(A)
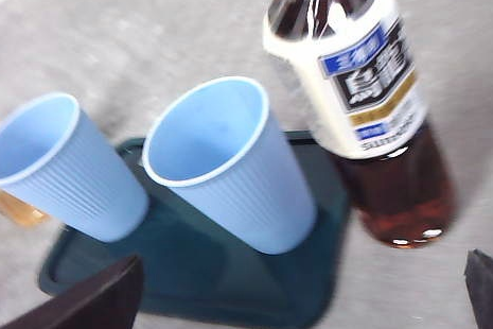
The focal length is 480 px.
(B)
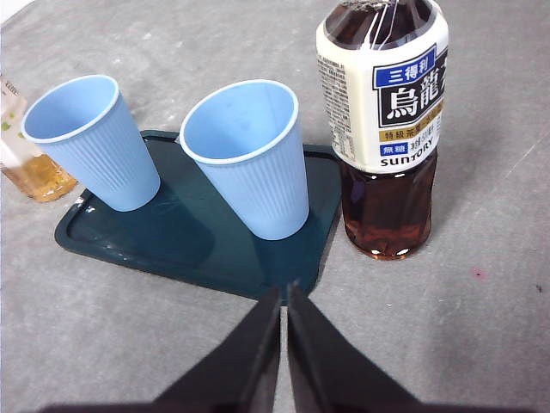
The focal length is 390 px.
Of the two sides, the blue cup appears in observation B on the left.
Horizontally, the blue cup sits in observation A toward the left.
